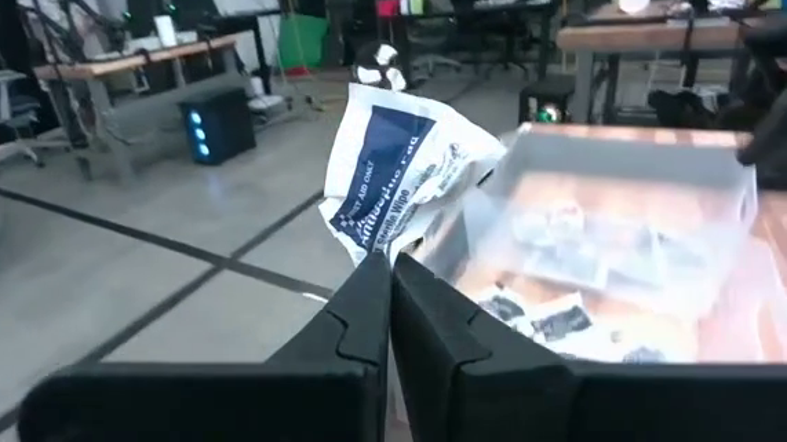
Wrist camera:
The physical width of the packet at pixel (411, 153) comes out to 50mm.
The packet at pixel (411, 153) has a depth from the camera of 127mm.
